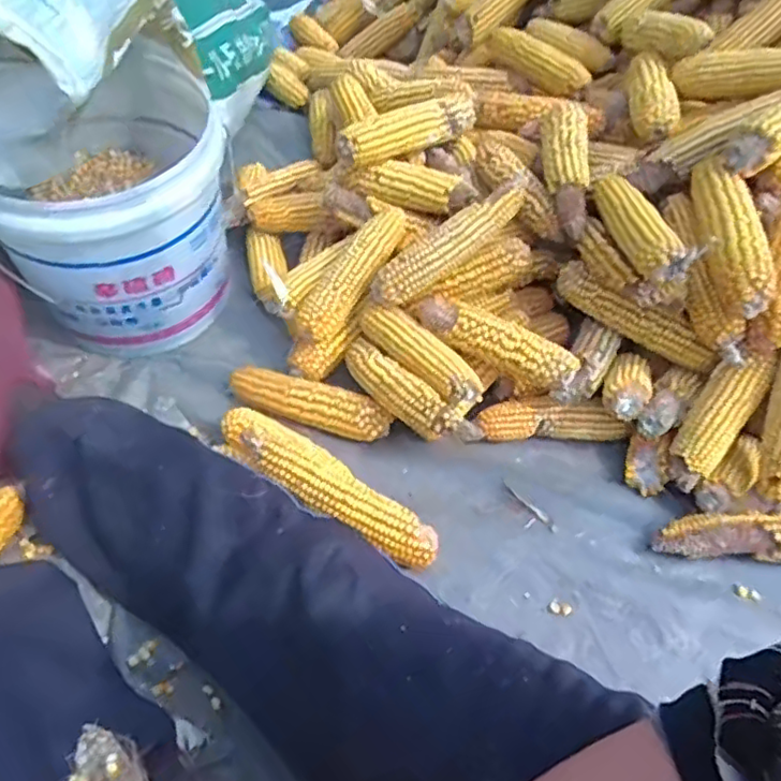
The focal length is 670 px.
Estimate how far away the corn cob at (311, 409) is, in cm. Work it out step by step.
Edges: (229, 377), (389, 427)
Physical span: about 19.1 cm
Span in the image = sqrt((389 - 229)^2 + (427 - 377)^2) = 168 px
Depth = focal length * physical span / span in the image = 670 * 19.1 / 168 = 76.2 cm
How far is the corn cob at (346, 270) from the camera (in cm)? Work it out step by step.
Edges: (402, 210), (302, 339)
Physical span: about 18.8 cm
Span in the image = sqrt((402 - 302)^2 + (339 - 210)^2) = 163 px
Depth = focal length * physical span / span in the image = 670 * 18.8 / 163 = 77.3 cm
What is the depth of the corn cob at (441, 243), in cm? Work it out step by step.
Edges: (377, 301), (522, 182)
Physical span: about 21.1 cm
Span in the image = sqrt((522 - 377)^2 + (301 - 182)^2) = 188 px
Depth = focal length * physical span / span in the image = 670 * 21.1 / 188 = 75.2 cm
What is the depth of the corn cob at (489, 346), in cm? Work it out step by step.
Edges: (419, 303), (570, 381)
Physical span: about 18.1 cm
Span in the image = sqrt((570 - 419)^2 + (381 - 303)^2) = 170 px
Depth = focal length * physical span / span in the image = 670 * 18.1 / 170 = 71.3 cm
